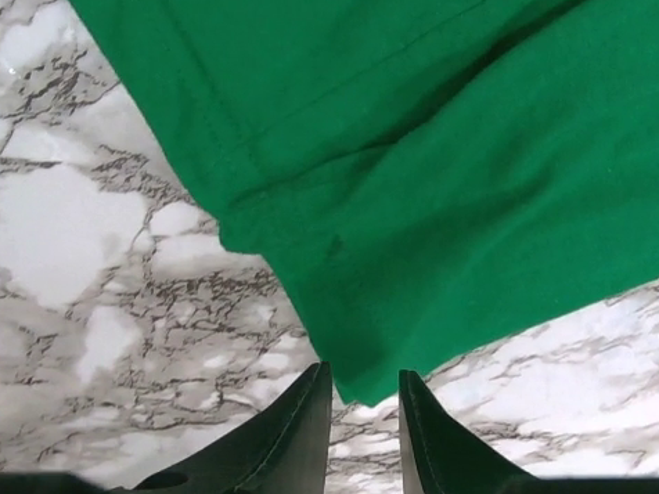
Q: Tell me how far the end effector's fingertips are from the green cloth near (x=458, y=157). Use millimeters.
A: The gap is 68 millimetres.
